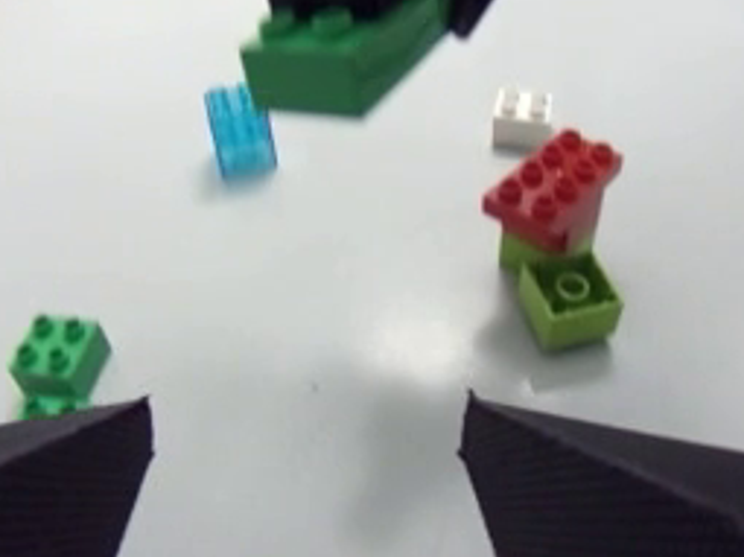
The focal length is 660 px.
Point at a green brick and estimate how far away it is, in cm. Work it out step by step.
Location: (322, 62)
Opposite edges: (342, 10), (365, 112)
Size in pixels = sqrt((365 - 342)^2 + (112 - 10)^2) = 105 px
Real size ≈ 2.4 cm
Depth = focal length * real size / size in pixels = 660 * 2.4 / 105 = 15.1 cm
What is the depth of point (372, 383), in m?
0.246
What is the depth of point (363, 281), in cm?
28.8
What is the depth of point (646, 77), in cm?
39.5
